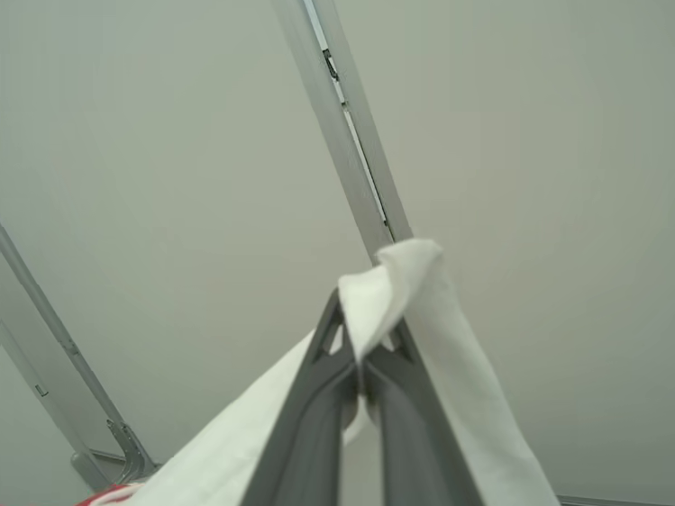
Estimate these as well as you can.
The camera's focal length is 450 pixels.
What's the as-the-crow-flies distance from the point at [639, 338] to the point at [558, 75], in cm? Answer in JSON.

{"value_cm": 35.4}

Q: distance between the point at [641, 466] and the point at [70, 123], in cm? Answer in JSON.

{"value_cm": 113.3}

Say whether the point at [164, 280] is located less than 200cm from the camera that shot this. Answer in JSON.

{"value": true}

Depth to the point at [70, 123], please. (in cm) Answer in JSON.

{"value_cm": 85.2}

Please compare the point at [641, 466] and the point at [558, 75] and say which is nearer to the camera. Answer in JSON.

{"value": "point at [558, 75]"}

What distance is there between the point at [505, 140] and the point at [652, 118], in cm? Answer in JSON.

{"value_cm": 15.6}

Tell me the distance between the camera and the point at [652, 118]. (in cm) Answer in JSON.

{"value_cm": 47.7}

